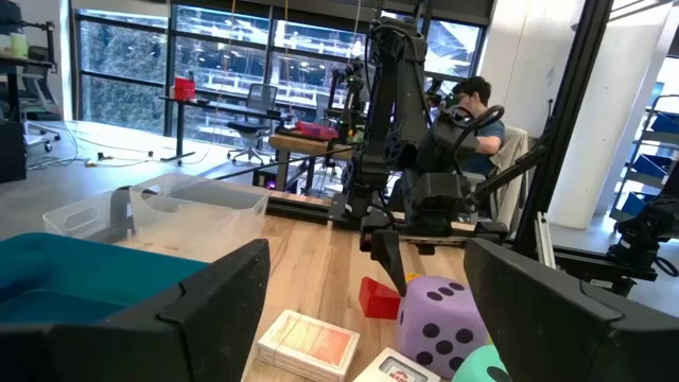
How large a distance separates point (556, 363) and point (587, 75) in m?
0.719

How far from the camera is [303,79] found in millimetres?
4327

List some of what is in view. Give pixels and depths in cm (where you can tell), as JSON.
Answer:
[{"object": "red brick", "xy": [379, 297], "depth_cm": 43.5}, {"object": "person", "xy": [473, 106]}]

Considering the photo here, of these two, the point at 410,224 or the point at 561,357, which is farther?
the point at 410,224

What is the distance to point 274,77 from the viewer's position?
436.6 centimetres

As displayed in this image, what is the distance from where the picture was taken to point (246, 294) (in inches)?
3.32

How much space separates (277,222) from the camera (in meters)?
0.711

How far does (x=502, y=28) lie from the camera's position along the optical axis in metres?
3.410

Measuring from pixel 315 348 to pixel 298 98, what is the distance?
428.8cm

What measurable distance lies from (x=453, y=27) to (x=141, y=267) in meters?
4.539

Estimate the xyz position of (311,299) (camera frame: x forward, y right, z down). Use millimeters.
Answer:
(459, -41, 141)

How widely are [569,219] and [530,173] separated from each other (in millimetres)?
3568

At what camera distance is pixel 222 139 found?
177.49 inches

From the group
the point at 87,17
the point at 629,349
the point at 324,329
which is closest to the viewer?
the point at 629,349

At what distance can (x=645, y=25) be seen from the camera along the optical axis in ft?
10.492

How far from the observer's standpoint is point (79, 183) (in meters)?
3.153

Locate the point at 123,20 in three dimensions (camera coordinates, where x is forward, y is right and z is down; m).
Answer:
(4.395, -2.822, -2.245)

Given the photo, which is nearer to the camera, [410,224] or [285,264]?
[410,224]
